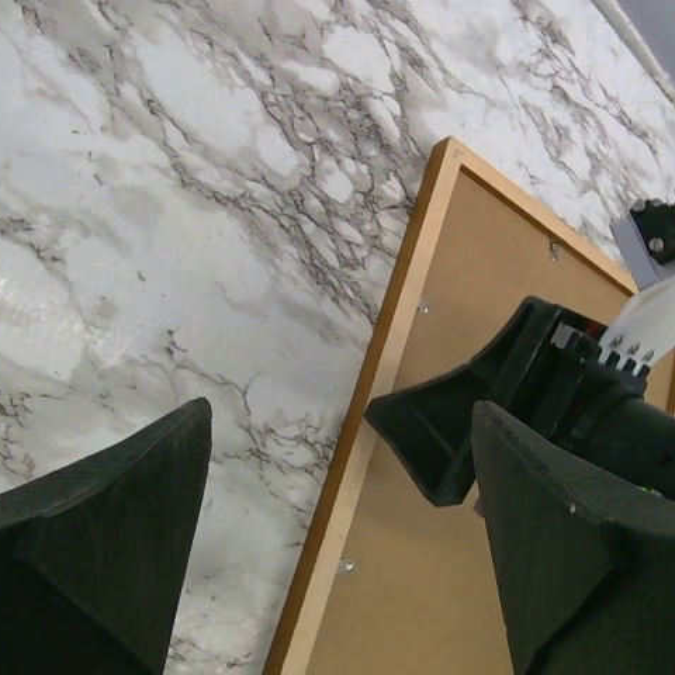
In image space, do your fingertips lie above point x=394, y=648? yes
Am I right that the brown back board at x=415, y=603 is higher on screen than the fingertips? no
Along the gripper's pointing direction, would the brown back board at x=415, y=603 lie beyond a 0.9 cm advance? yes
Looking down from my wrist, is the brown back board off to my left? no
